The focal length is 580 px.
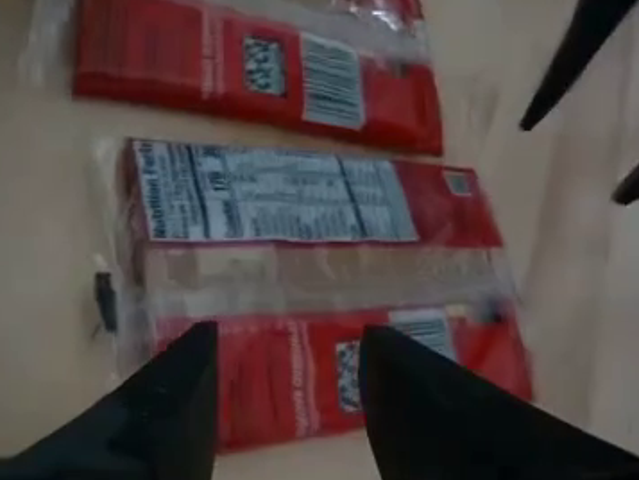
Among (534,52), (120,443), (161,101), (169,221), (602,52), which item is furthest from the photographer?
(602,52)

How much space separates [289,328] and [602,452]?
0.131 meters

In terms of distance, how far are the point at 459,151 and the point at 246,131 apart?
0.116 meters

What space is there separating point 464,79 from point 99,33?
0.625 ft

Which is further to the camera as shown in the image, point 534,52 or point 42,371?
point 534,52

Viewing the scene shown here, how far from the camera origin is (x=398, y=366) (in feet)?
0.284

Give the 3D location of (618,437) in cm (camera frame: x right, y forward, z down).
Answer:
(13.6, 28.3, 9.1)

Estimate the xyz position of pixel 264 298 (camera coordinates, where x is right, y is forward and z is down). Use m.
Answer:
(-0.019, 0.188, 0.019)

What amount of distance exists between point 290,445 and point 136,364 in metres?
0.058

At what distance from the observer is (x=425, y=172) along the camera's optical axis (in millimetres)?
249

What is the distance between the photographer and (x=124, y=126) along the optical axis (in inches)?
7.61

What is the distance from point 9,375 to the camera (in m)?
0.149

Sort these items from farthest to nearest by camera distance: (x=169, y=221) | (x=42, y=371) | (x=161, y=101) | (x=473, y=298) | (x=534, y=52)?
1. (x=534, y=52)
2. (x=473, y=298)
3. (x=161, y=101)
4. (x=169, y=221)
5. (x=42, y=371)

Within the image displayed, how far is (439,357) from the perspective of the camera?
0.298 ft

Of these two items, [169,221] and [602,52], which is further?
[602,52]

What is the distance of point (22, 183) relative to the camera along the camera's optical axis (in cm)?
16.7

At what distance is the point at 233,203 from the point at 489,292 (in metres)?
0.120

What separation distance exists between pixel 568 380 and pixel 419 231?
0.352ft

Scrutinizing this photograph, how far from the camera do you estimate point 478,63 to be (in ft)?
1.052

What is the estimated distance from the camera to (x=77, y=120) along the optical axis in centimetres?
18.4

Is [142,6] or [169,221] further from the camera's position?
[142,6]

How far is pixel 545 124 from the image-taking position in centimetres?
33.6

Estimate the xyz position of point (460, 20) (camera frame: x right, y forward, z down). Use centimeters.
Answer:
(7.5, 32.6, -11.8)
